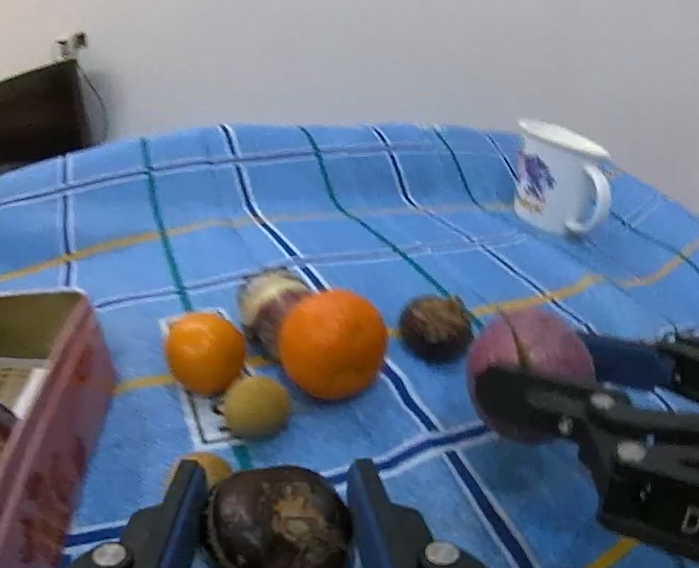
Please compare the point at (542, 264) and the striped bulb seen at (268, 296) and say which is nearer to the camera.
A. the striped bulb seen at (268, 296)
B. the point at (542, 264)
A
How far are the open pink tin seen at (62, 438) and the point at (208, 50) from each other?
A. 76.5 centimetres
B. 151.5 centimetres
B
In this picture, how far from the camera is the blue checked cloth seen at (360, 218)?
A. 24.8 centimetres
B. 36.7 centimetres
B
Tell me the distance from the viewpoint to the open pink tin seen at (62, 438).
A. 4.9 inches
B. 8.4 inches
A
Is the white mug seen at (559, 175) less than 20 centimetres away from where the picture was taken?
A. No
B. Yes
A
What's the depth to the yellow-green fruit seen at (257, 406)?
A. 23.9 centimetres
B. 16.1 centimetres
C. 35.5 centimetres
B
